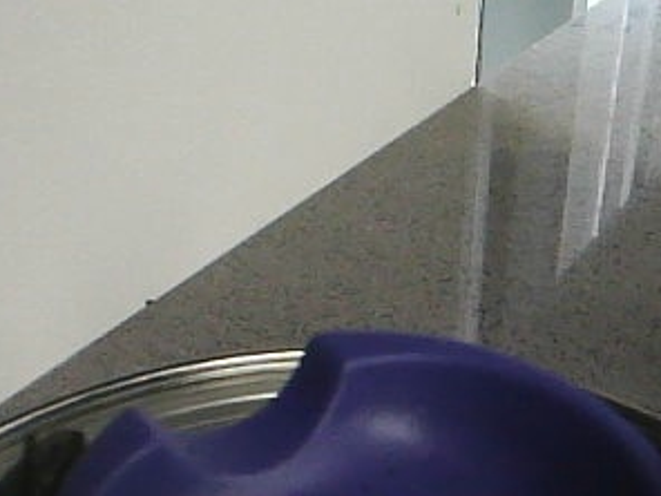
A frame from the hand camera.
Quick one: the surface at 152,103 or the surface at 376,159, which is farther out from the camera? surface at 376,159
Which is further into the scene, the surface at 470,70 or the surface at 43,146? surface at 470,70
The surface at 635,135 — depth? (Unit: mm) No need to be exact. 683
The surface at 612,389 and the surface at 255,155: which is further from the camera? surface at 255,155
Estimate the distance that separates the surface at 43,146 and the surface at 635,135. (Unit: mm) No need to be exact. 396
